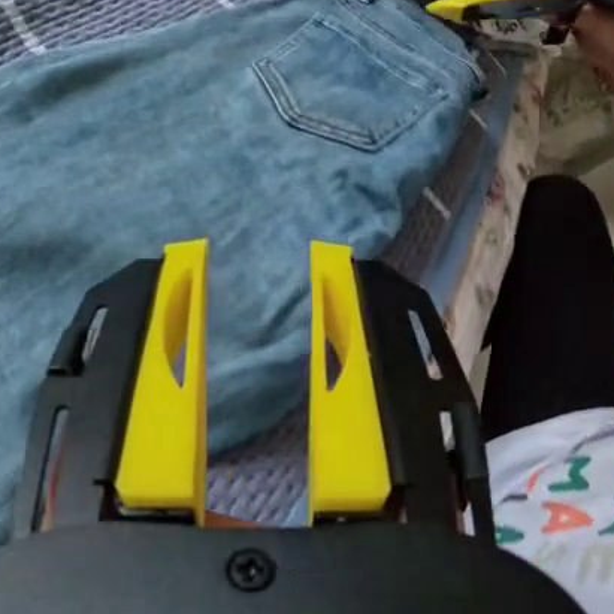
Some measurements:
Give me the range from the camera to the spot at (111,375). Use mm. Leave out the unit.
78
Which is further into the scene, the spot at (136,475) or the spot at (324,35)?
spot at (324,35)
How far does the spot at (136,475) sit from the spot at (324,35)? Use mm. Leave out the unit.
339
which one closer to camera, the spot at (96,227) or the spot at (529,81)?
spot at (96,227)
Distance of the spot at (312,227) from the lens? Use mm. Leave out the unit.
240
